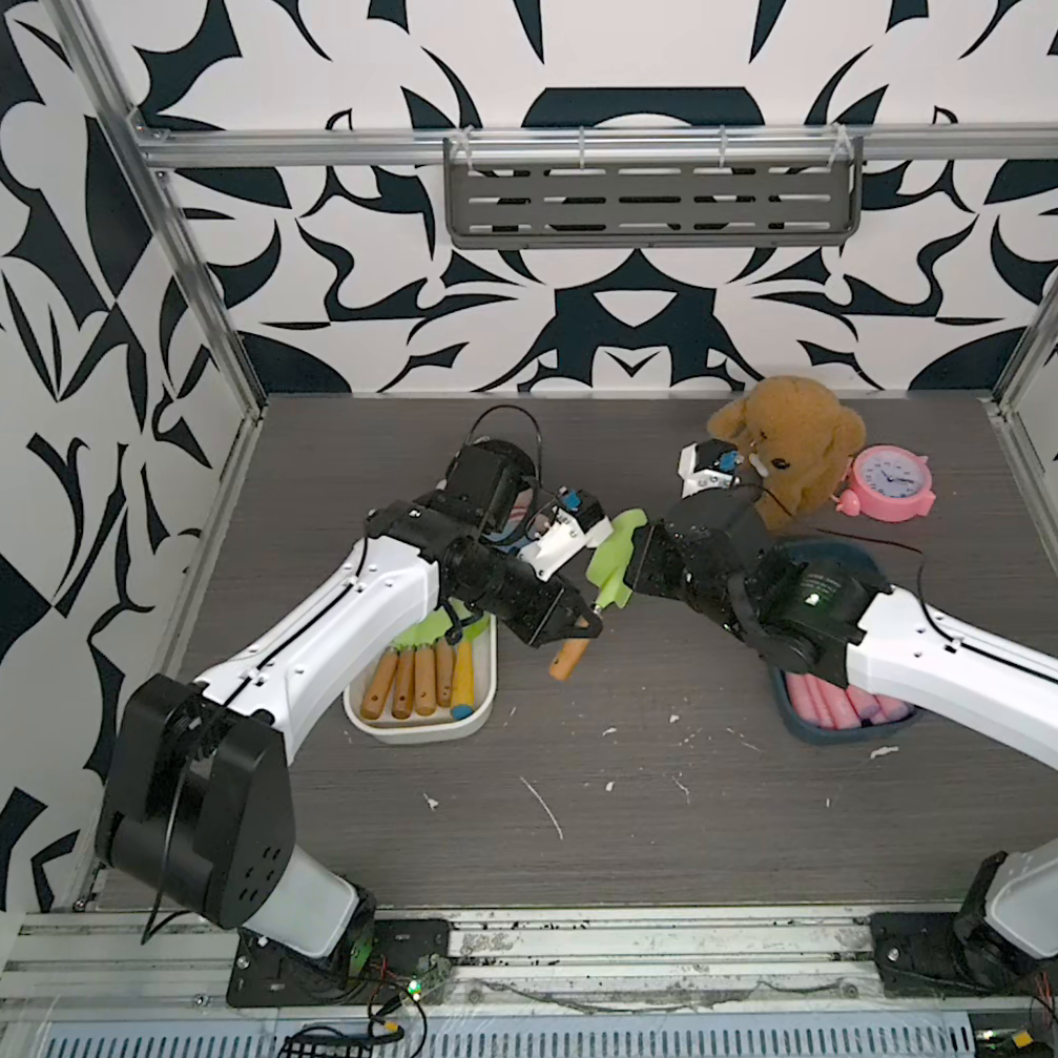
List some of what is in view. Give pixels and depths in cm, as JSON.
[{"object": "pink alarm clock", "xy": [884, 482], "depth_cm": 110.1}]
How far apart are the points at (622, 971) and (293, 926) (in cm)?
32.4
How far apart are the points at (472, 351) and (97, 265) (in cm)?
48.4
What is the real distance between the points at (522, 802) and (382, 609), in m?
0.412
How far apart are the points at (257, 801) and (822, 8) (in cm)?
89.4
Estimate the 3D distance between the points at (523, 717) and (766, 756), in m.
0.276
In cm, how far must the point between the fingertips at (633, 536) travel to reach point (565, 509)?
8.1
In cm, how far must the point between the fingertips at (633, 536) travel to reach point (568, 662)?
14.6
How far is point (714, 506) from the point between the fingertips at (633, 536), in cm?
22.0
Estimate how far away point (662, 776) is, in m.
0.871
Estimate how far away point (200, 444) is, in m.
1.133
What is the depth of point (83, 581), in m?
0.881
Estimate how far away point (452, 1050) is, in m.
0.713
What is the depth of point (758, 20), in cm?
85.5
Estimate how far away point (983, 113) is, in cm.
94.2
